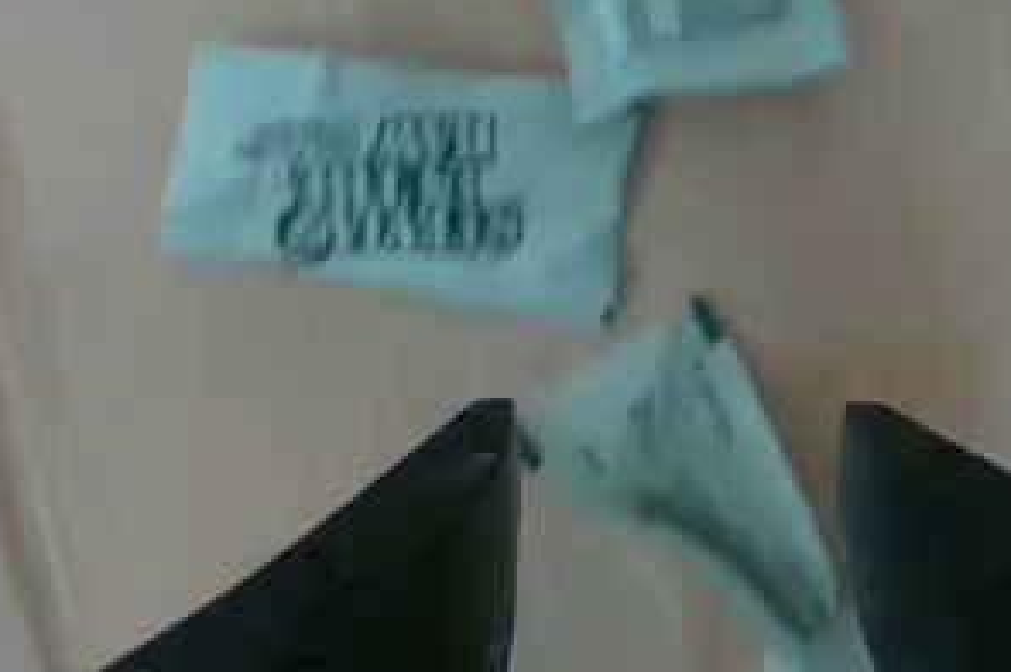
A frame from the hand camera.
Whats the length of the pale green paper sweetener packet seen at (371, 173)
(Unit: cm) 6.0 centimeters
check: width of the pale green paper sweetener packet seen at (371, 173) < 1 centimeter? no
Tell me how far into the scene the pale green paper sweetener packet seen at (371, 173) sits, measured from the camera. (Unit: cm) 14.5 centimeters
